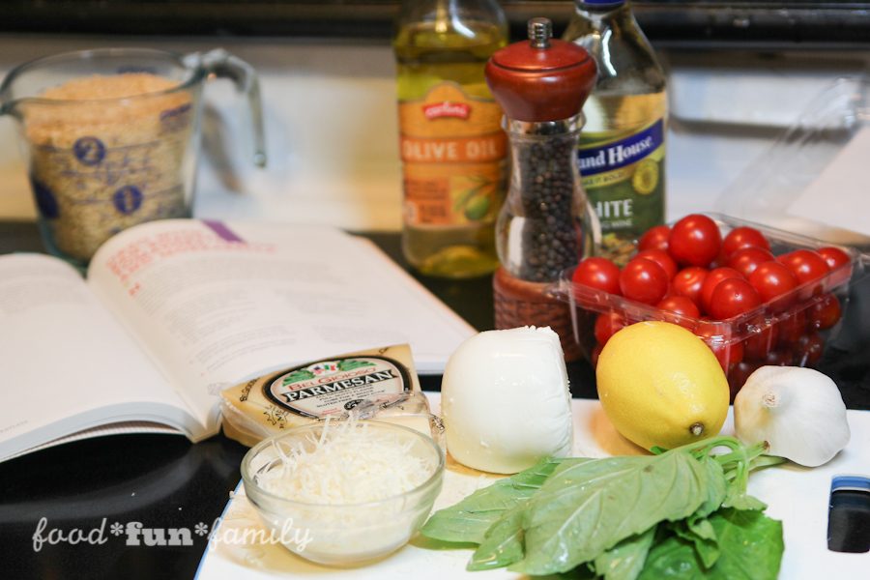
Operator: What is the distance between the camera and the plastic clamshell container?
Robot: 87.0 cm.
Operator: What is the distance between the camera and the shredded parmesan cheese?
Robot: 78.1 cm.
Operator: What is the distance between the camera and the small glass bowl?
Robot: 75.8 cm.
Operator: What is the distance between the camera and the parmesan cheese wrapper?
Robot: 88.7 cm.
